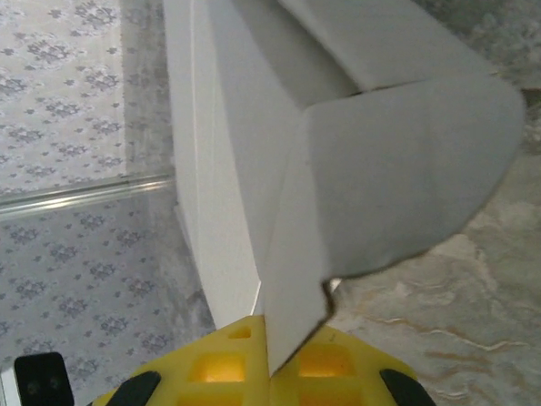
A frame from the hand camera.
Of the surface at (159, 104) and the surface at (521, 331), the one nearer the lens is the surface at (521, 331).
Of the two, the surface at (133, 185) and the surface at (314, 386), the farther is the surface at (133, 185).
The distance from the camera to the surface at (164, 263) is 57.1 cm.
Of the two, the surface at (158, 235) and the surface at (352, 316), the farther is the surface at (158, 235).
